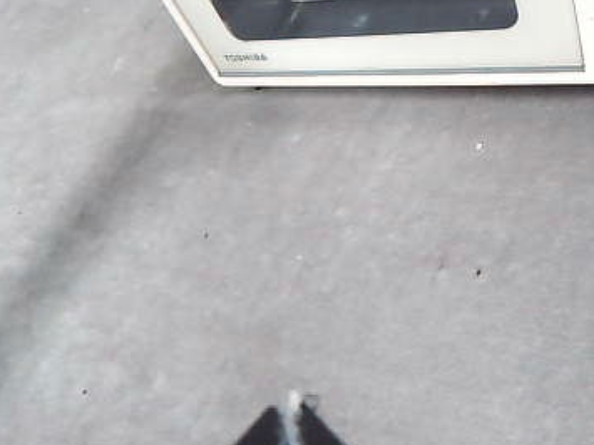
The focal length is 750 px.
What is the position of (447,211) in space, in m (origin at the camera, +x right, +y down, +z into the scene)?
(0.099, -0.007, 0.498)

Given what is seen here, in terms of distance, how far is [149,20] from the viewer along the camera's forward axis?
0.803 meters

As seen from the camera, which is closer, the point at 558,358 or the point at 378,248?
the point at 558,358

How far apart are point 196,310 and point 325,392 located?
0.418ft

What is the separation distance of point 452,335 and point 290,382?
10.5 centimetres

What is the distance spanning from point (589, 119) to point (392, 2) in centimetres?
14.9

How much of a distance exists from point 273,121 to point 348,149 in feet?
0.279

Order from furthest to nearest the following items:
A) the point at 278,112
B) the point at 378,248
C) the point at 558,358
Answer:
the point at 278,112 → the point at 378,248 → the point at 558,358

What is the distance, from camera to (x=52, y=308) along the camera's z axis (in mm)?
596

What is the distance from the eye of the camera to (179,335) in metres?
0.526

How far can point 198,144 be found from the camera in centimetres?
64.7

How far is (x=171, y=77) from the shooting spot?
724 millimetres

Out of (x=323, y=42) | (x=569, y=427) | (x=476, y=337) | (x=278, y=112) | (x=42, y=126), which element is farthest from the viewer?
(x=42, y=126)

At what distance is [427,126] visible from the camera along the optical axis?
0.553m

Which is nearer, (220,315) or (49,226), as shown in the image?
(220,315)

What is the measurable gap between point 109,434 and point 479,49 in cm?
35.2

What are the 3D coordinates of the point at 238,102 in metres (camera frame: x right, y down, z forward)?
(-0.051, -0.103, 0.661)

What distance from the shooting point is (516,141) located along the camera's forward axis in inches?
20.11

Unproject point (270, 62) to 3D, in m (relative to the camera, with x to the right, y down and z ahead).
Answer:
(-0.021, -0.126, 0.610)

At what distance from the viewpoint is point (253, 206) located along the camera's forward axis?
576 mm

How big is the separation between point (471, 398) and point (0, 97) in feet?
2.092

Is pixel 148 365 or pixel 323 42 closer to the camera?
pixel 148 365

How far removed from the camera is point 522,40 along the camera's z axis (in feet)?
1.571
